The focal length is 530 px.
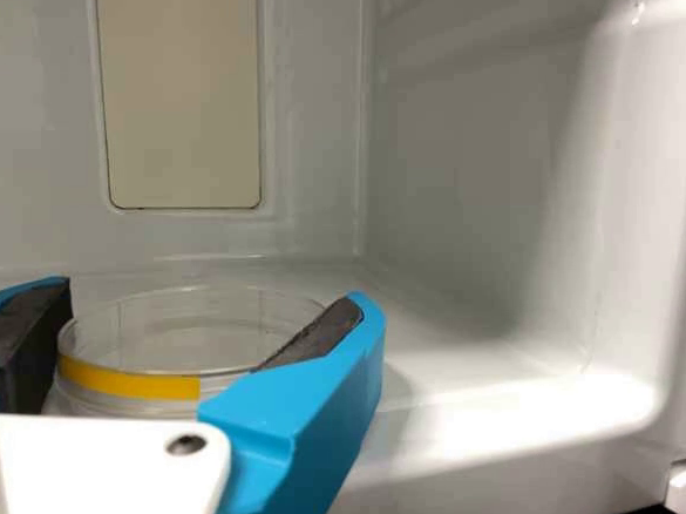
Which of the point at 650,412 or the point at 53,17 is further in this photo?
the point at 53,17

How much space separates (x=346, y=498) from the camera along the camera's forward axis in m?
0.131

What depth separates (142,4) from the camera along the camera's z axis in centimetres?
30.6

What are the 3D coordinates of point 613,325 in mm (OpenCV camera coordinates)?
(88, 22, 171)

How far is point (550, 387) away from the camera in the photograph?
0.556 ft

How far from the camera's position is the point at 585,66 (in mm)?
181

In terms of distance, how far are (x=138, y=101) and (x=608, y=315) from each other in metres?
0.281

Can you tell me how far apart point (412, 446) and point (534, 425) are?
37mm

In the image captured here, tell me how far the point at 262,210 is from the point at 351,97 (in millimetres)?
94

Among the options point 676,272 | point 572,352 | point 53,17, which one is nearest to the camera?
point 676,272

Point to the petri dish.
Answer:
(188,333)

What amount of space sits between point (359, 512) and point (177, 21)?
11.29 inches

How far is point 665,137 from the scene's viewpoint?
15.3 centimetres

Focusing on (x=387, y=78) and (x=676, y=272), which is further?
(x=387, y=78)

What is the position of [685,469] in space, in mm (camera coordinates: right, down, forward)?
(106, 66, 162)

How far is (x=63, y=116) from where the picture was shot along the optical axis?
0.320 m

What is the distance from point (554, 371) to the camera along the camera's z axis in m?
0.181

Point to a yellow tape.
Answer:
(129,383)

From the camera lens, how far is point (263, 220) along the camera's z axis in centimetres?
35.8
